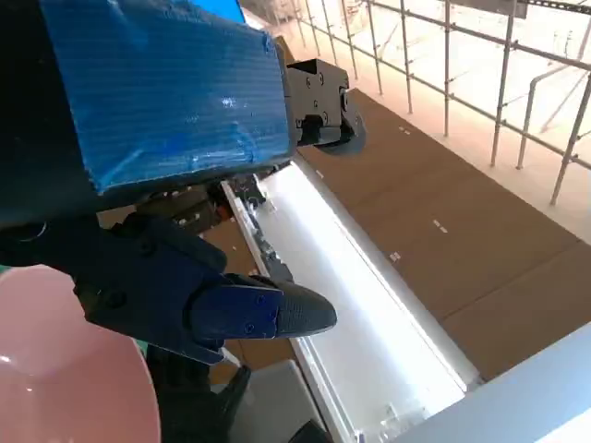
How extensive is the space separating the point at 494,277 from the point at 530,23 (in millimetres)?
1707

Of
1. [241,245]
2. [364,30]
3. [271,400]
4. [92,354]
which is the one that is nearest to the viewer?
[92,354]

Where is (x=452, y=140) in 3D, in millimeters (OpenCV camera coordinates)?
(1284, -677, 2936)

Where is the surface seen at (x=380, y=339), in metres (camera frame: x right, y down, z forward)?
(0.467, 0.624, 1.952)

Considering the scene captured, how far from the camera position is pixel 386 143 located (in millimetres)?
2797

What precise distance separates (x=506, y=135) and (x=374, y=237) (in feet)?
4.651

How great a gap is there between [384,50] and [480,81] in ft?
3.720

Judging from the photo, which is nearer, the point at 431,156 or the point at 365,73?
the point at 431,156

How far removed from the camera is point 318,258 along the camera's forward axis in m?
2.401

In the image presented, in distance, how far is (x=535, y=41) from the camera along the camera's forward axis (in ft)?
7.697

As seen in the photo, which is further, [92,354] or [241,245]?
[241,245]

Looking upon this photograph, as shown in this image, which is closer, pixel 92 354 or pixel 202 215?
pixel 92 354

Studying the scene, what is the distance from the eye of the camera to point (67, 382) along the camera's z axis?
0.320 metres

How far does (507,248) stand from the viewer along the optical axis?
6.416 ft

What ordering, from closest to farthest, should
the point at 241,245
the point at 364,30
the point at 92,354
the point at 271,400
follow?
the point at 92,354 < the point at 271,400 < the point at 241,245 < the point at 364,30

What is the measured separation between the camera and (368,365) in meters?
1.897

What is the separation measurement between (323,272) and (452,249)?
0.776 metres

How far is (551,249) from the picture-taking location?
1.881m

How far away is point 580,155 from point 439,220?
1.080m

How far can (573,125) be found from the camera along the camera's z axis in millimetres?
2292

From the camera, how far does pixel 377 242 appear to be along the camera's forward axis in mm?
2246

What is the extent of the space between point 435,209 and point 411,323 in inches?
29.38

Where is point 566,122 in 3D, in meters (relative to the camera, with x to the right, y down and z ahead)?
(1.799, -0.672, 2.370)
